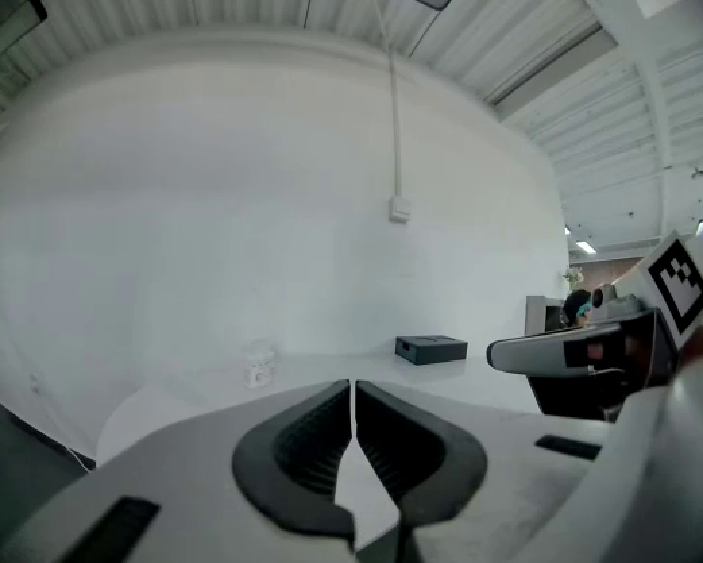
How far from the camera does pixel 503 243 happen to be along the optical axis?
1.055 metres

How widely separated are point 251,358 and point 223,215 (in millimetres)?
508

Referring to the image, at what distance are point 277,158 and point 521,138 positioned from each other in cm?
216.1

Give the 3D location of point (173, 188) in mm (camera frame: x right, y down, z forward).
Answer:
(-652, -342, 569)

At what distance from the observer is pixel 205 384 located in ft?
1.316

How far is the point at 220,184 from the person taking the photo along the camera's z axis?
0.626 meters

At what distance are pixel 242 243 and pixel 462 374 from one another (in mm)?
837

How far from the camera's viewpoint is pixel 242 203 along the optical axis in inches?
25.55

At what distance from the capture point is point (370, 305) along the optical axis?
0.773 metres

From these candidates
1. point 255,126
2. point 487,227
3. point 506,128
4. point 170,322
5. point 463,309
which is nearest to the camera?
point 170,322

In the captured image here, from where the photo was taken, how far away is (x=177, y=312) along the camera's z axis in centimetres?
56.3

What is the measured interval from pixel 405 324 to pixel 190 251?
0.849 metres

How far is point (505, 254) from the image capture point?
105.4 cm

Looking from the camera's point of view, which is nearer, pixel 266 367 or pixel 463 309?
pixel 266 367

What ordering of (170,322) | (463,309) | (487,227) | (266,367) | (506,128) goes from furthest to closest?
(506,128), (487,227), (463,309), (170,322), (266,367)

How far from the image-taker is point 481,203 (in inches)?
39.79

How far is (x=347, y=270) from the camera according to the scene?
75.2 centimetres

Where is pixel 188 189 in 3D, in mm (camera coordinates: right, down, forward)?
(-591, -333, 587)

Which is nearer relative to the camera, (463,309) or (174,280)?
(174,280)

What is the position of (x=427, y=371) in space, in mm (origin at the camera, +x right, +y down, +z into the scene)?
(239, 287, 592)

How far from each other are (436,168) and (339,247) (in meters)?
0.687

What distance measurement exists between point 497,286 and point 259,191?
4.141 ft

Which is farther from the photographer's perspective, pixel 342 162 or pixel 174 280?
pixel 342 162
